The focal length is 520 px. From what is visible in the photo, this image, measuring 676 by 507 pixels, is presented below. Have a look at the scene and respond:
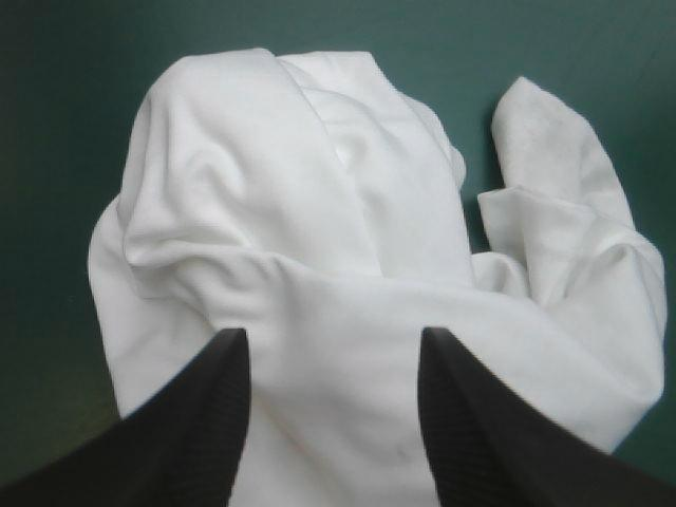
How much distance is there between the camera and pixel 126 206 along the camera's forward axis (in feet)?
0.737

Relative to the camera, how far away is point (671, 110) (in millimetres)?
255

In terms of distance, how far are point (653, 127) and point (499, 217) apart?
8.9 centimetres

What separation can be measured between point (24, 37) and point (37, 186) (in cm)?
7.0

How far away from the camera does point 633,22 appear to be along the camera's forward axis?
258 mm

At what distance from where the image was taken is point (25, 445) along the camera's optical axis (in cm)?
22.8

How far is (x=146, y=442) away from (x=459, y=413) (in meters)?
0.050

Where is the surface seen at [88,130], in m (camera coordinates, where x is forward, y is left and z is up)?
(0.241, 0.112, 0.045)

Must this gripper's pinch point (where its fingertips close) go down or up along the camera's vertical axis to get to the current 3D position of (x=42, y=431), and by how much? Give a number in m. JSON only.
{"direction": "down", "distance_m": 0.057}

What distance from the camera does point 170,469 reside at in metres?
0.067

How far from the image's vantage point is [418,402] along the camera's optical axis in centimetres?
11.7

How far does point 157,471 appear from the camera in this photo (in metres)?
0.065

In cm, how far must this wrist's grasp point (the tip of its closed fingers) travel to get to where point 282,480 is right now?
12.4

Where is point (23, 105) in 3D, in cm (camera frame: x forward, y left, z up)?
(24.1, 14.2, 5.6)

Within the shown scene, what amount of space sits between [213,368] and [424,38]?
20.6 cm

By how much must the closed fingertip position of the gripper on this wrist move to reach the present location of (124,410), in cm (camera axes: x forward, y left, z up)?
(8.8, 8.4, -4.1)

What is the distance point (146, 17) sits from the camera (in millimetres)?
247

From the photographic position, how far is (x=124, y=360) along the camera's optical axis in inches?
8.44

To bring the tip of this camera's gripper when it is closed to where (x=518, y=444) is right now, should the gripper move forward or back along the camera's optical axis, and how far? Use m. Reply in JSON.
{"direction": "back", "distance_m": 0.047}

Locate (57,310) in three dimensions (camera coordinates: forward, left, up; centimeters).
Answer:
(23.3, 12.2, -3.7)

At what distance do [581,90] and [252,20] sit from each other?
16.1 cm
